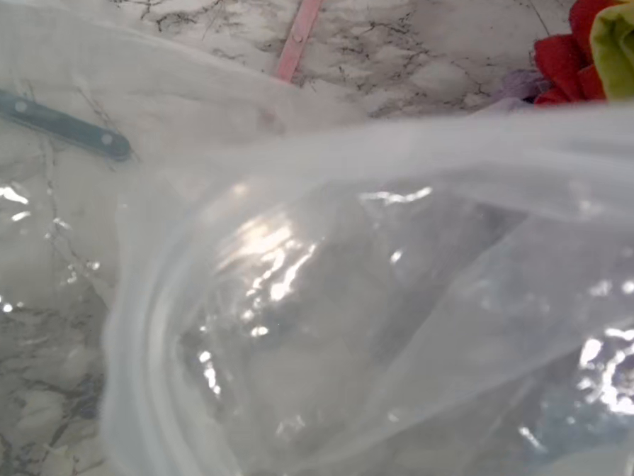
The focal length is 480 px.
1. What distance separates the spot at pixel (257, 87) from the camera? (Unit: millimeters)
Around 283 mm
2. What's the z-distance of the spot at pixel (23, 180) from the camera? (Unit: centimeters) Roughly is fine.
Around 22 cm
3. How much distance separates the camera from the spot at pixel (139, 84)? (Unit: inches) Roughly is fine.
Around 10 in
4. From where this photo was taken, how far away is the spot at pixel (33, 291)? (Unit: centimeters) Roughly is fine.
Around 20 cm
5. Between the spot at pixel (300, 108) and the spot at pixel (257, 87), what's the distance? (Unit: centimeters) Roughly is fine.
Around 3 cm
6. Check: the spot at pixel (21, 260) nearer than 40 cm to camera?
Yes
